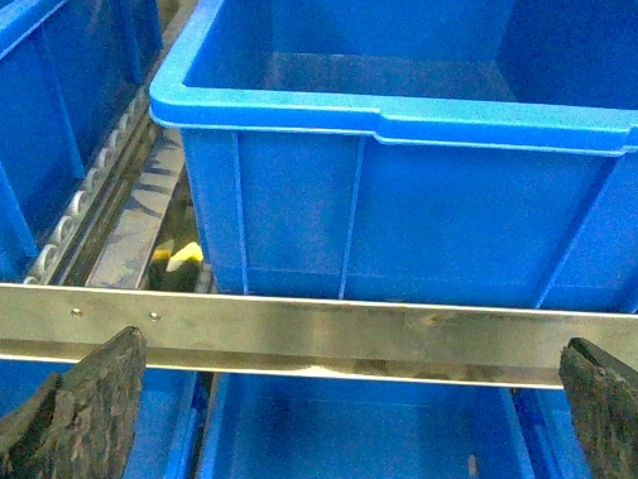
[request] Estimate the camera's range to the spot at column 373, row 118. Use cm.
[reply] Approximately 24 cm
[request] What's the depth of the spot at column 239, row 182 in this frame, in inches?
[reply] Approximately 11 in
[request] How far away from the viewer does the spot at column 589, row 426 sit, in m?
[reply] Approximately 0.09 m
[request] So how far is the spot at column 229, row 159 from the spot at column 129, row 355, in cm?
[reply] Approximately 19 cm
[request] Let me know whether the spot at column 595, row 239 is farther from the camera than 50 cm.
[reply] No
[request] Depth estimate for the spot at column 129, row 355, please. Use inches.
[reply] Approximately 4 in
